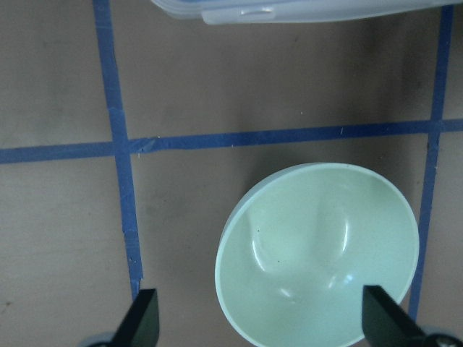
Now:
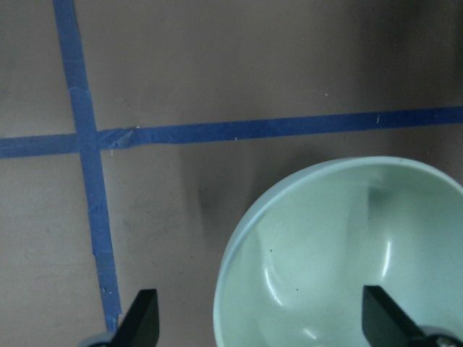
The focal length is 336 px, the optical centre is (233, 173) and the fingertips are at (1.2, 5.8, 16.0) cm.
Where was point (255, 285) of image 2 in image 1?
[246, 257]
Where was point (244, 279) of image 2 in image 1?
[238, 252]
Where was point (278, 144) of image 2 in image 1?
[264, 150]
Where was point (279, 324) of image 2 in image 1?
[264, 287]
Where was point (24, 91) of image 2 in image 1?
[75, 110]
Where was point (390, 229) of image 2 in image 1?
[349, 216]
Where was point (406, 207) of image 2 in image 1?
[361, 200]
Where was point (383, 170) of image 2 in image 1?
[342, 173]
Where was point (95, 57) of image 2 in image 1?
[128, 85]
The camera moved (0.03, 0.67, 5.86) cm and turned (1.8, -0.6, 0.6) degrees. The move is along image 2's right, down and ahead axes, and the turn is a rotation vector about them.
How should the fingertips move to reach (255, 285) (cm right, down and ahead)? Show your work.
Same point in image 1: (246, 257)
Lens distortion: small
Corrected for the turn = (246, 257) rotated by (-1.8, 0.6, -0.6) degrees = (251, 268)
Parallax in y = 268 − 285 = -17 px
Pixels from centre = 268 − 173 = 95 px
Depth = (focal length × move down − pixels from centre × move ahead) / parallax = (336 × 0.67 − 95 × 5.86) / (-17) = (225.12 − 556.7) / (-17) = -331.58 / (-17) = 19.5 cm
Right of the camera = (x − centre x) × depth / focal length = (255 − 233) × 19.5 / 336 = 1.3 cm
Down from the camera = (y − centre y) × depth / focal length = (285 − 173) × 19.5 / 336 = 6.5 cm
From the fingertips = (right, down, depth) − fingertips = (1.3, 6.5, 19.5) − (1.2, 5.8, 16.0) = (0.1, 0.7, 3.5) cm
Would closing now pinch that exact spot? no
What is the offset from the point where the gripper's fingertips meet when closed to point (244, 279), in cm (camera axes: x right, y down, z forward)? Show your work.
Same point in image 1: (238, 252)
Lens distortion: small
Corrected for the turn = (238, 252) rotated by (-1.8, 0.6, -0.6) degrees = (242, 263)
Parallax in y = 263 − 279 = -16 px
Pixels from centre = 263 − 173 = 90 px
Depth = (focal length × move down − pixels from centre × move ahead) / parallax = (336 × 0.67 − 90 × 5.86) / (-16) = (225.12 − 527.4) / (-16) = -302.28 / (-16) = 18.9 cm
Right of the camera = (x − centre x) × depth / focal length = (244 − 233) × 18.9 / 336 = 0.6 cm
Down from the camera = (y − centre y) × depth / focal length = (279 − 173) × 18.9 / 336 = 6.0 cm
From the fingertips = (right, down, depth) − fingertips = (0.6, 6.0, 18.9) − (1.2, 5.8, 16.0) = (-0.6, 0.2, 2.9) cm
Would closing now pinch that exact spot? no
